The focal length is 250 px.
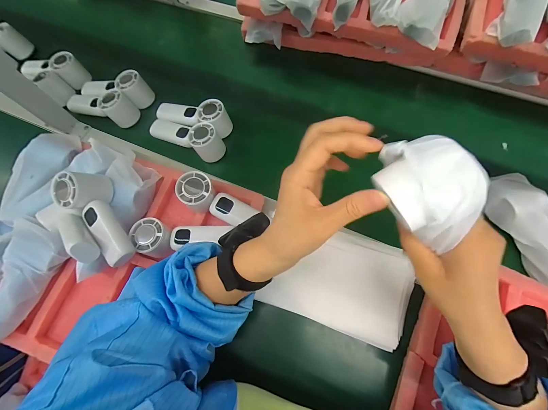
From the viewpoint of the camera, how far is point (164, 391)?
0.199 metres

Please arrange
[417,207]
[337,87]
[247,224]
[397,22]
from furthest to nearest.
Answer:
[337,87] → [397,22] → [247,224] → [417,207]

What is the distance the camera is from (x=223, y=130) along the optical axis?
48.2 cm

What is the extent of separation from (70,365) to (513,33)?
70.6 cm

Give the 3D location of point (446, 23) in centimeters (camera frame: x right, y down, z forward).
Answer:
(32.9, -34.8, 46.9)

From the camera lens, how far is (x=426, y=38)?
0.430 meters

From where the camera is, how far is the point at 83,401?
172mm

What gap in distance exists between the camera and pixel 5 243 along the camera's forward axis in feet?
1.158

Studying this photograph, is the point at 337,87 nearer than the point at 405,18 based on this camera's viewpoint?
No

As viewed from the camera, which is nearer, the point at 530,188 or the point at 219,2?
the point at 530,188

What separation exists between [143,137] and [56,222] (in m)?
0.272

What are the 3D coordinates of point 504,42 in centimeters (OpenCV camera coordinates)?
(38.9, -27.4, 41.4)

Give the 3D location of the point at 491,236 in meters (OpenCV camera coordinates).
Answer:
(0.176, 0.025, 0.199)

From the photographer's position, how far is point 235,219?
1.261ft

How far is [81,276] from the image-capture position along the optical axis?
1.146 feet

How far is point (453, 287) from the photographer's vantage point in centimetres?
21.6

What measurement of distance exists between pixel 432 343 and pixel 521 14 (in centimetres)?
54.5

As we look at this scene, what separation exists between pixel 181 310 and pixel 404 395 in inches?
12.06

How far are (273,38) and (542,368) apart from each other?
65.0cm

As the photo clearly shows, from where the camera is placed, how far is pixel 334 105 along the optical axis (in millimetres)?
626

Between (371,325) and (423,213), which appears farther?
(371,325)

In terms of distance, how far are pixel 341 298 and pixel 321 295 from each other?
0.031 meters

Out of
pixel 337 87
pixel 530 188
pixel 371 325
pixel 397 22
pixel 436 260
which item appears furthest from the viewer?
pixel 337 87
